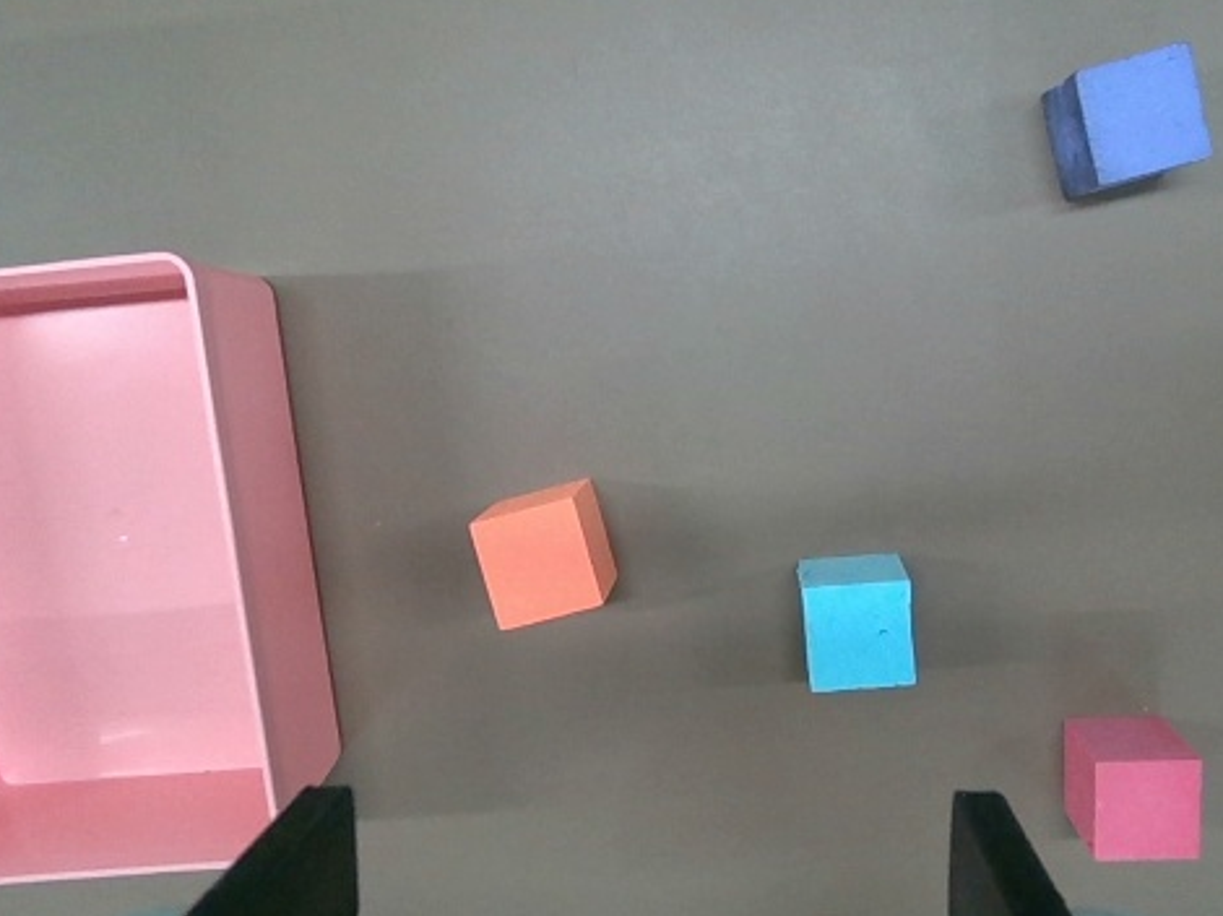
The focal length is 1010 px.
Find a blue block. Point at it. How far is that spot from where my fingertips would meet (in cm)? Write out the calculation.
Where the fingertips would meet: at (657, 814), depth ≈ 16.4 cm
Blue block: at (1125, 121), depth ≈ 50.5 cm
Ahead = object depth − fingertip depth = 50.5 − 16.4 = 34.1 cm
Right of the fingertips ≈ 21.4 cm
Down from the fingertips ≈ -21.9 cm
Straight-line distance = √(ahead² + right² + down²) = √(34.1² + 21.4² + (-21.9)²) = 45.8 cm
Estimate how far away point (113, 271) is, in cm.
50.3
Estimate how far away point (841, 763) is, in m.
0.616
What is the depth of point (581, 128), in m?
0.571
